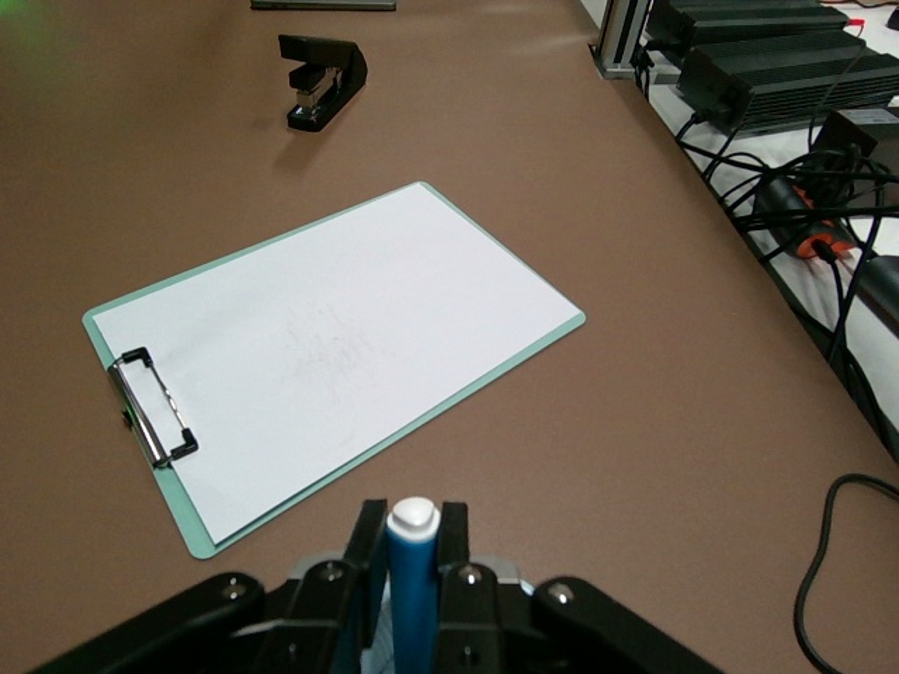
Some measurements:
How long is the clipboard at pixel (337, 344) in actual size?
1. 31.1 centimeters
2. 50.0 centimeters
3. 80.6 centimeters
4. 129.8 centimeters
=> 1. 31.1 centimeters
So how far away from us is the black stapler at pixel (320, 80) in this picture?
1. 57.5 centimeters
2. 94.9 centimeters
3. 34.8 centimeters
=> 1. 57.5 centimeters
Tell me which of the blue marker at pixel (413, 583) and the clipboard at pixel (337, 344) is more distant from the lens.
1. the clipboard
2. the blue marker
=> 1. the clipboard
